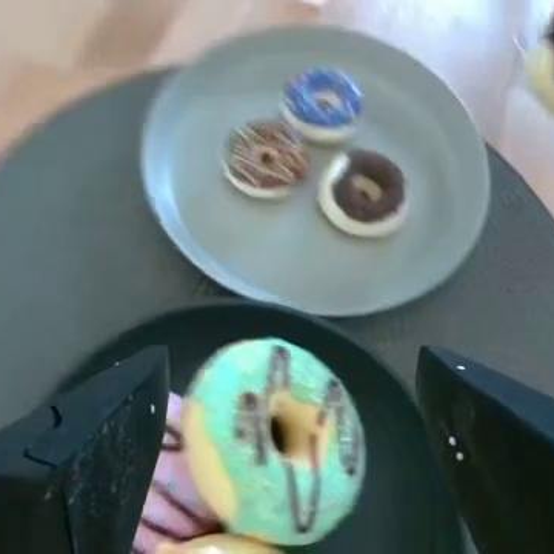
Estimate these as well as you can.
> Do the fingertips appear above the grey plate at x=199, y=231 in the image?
No.
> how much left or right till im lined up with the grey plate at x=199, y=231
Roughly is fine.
Should be 3 cm to the left.
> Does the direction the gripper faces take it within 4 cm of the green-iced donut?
no
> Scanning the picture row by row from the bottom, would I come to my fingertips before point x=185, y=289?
Yes.
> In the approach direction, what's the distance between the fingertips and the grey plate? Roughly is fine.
About 18 cm along the axis.
